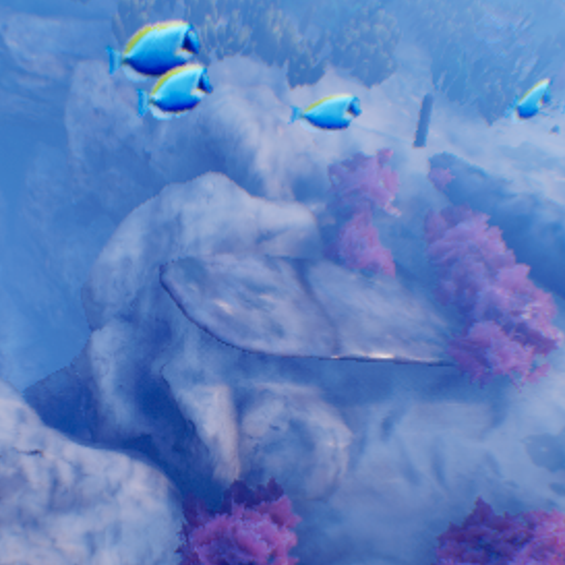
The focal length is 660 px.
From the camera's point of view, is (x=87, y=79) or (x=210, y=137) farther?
(x=87, y=79)

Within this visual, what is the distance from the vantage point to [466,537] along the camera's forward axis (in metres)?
6.50

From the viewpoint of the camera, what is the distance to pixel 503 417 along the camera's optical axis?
822 cm

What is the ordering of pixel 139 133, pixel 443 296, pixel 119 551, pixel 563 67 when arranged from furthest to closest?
1. pixel 563 67
2. pixel 139 133
3. pixel 443 296
4. pixel 119 551

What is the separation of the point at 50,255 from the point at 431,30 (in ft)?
30.9

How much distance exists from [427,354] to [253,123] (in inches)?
190

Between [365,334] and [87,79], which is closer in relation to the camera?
[365,334]

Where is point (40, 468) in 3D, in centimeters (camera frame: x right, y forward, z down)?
(-275, 697, 211)

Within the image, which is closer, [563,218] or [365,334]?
[365,334]

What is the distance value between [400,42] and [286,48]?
13.0 ft

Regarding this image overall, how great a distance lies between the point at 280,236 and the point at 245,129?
6.70 feet

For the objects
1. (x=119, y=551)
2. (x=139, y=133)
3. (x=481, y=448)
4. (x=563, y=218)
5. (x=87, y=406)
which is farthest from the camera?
(x=139, y=133)

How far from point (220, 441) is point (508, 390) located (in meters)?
3.66

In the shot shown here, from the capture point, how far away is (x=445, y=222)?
1090 centimetres

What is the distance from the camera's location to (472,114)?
1492cm

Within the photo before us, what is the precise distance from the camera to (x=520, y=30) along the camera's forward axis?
1628cm

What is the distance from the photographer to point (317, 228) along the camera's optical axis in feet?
34.0

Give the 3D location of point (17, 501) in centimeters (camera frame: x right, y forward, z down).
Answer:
(-287, 658, 237)

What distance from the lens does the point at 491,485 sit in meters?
7.38

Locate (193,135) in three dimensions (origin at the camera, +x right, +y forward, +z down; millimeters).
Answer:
(-1558, 11454, -2372)

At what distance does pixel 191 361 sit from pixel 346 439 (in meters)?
2.14

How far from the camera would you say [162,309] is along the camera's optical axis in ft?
29.5

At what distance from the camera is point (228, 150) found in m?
11.0
